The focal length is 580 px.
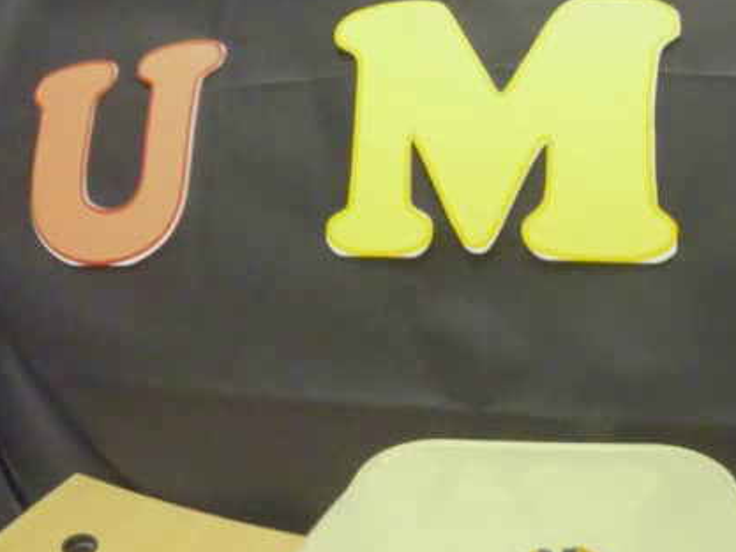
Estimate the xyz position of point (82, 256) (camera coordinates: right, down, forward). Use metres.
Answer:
(-0.386, -0.033, 0.671)

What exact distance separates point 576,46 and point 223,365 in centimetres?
53.2

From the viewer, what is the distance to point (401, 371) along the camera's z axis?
577 millimetres

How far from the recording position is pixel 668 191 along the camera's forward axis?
448mm

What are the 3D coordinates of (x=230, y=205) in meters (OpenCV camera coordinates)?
(-0.157, -0.087, 0.610)

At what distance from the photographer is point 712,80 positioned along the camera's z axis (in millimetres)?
412

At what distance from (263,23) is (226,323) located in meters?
0.378

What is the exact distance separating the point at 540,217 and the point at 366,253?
0.583 feet

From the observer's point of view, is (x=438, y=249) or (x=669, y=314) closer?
(x=669, y=314)

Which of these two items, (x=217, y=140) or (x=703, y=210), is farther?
(x=217, y=140)

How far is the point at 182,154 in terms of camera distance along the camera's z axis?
62.0cm

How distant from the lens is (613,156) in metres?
0.464

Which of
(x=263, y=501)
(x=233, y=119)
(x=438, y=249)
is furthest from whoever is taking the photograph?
(x=263, y=501)

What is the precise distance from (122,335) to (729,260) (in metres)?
0.695

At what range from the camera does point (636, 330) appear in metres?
0.481

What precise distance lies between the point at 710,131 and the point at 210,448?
2.253 ft

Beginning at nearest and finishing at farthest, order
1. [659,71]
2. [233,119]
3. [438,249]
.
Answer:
[659,71] < [438,249] < [233,119]

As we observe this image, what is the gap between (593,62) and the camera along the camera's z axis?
45.7 cm

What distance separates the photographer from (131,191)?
643mm

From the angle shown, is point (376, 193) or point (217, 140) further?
point (217, 140)

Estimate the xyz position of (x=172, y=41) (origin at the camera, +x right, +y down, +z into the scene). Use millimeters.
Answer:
(-269, -319, 616)

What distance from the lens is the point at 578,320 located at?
19.91 inches

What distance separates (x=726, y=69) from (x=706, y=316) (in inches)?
10.55
